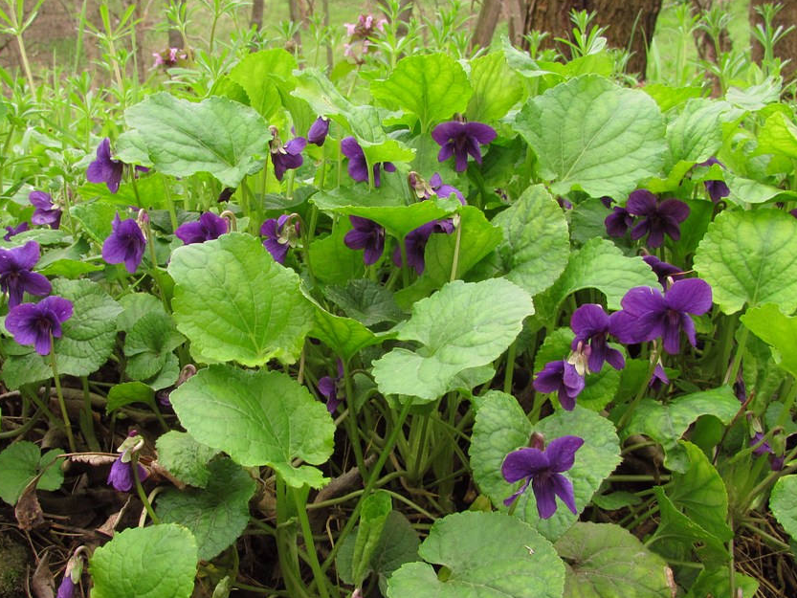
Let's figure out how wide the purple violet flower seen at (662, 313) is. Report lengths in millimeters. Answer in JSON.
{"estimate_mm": 20}
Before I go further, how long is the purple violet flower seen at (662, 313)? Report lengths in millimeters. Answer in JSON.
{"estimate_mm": 30}
